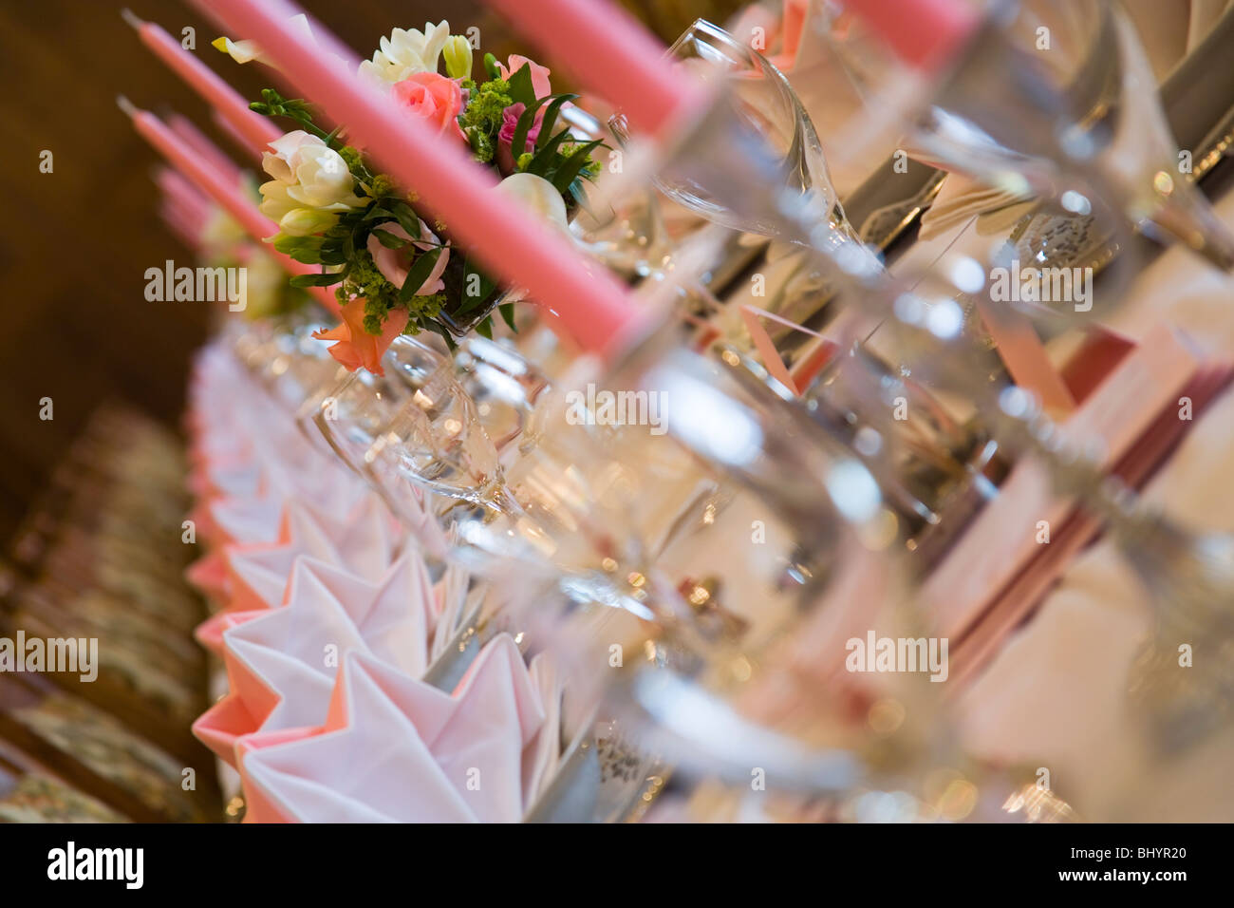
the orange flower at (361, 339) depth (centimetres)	87.9
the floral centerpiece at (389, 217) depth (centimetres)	84.6
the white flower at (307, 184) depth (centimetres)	82.5
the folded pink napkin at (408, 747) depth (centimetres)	77.7
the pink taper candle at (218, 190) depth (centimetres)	103.7
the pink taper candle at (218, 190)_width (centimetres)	1.8
